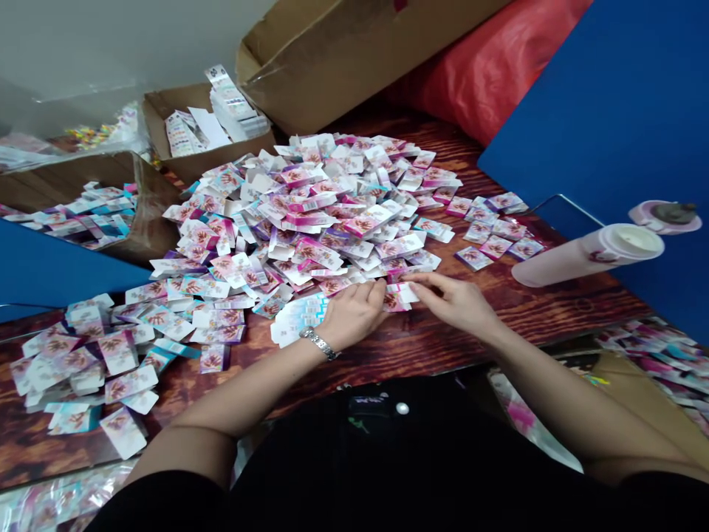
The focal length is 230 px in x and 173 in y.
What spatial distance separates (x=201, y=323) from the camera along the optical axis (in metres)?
0.381

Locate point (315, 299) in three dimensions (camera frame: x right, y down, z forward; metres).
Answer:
(-0.078, 0.087, 0.440)

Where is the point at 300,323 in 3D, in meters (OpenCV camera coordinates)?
(-0.100, 0.138, 0.408)

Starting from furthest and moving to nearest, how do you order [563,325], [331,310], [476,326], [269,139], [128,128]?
[128,128] → [269,139] → [563,325] → [331,310] → [476,326]

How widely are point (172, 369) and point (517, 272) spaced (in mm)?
690

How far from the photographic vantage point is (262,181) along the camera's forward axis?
42.1cm

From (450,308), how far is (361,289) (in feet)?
0.389

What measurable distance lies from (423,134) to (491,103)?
20.6cm

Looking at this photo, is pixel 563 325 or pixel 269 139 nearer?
pixel 563 325

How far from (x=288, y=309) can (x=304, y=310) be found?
0.098 ft

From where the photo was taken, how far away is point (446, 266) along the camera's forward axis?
49.6cm

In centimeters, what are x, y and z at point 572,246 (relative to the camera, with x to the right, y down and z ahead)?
(30.9, -3.7, 37.0)

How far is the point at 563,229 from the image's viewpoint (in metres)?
0.517

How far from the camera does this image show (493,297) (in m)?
0.465

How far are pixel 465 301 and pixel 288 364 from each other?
0.241 meters

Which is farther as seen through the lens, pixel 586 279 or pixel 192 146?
pixel 192 146

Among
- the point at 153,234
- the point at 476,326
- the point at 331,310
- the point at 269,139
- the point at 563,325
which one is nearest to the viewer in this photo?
the point at 476,326

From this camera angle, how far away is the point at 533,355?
279mm

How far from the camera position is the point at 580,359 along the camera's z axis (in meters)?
0.549

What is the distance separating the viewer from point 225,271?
0.415m

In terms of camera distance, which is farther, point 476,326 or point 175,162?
point 175,162

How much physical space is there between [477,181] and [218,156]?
622 mm

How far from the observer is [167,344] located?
35.6 cm
